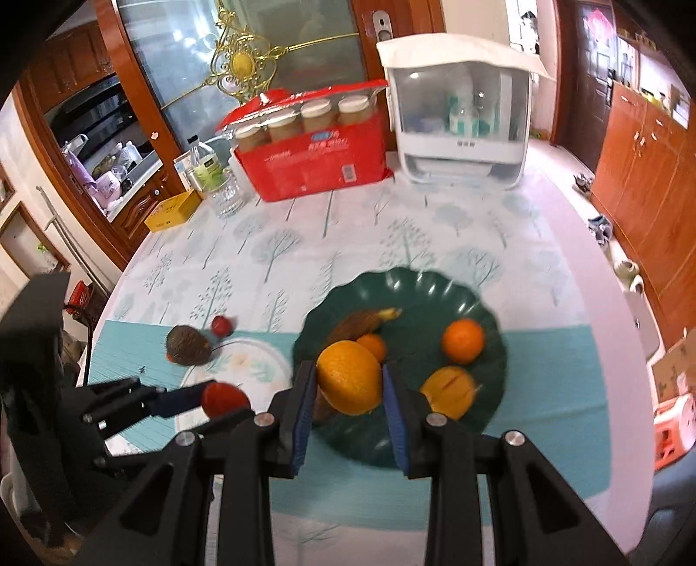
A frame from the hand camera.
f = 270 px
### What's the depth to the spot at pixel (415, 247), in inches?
15.5 inches, roughly.

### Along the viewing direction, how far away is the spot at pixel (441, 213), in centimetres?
Estimated at 42.7 centimetres.

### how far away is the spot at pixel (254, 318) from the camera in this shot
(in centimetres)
I'd estimate 37.7 centimetres.

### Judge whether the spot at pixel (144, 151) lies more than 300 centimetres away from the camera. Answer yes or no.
no

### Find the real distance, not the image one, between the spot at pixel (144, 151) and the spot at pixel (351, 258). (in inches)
That's roughly 77.5 inches.

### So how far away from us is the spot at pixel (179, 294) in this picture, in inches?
Its depth is about 17.6 inches.

